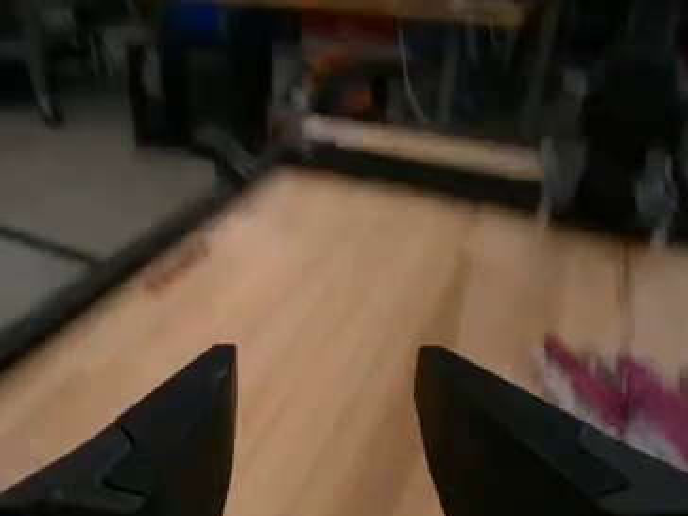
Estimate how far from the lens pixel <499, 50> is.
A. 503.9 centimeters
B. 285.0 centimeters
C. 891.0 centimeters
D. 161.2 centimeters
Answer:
B
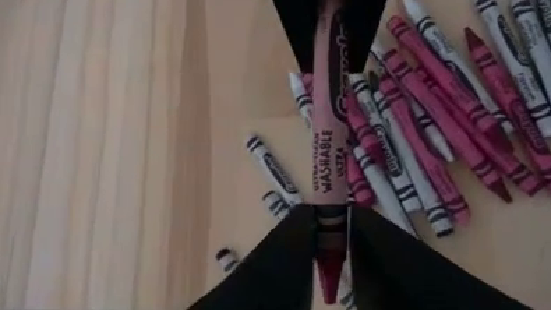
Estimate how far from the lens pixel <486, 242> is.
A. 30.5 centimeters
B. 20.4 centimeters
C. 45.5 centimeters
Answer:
B
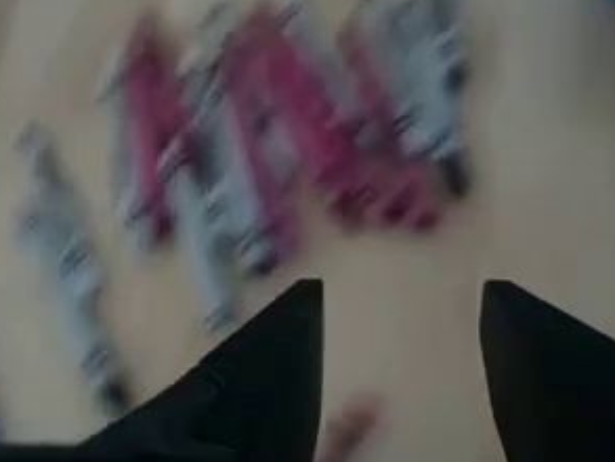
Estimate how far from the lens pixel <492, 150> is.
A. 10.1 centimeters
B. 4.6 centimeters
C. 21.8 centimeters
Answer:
C
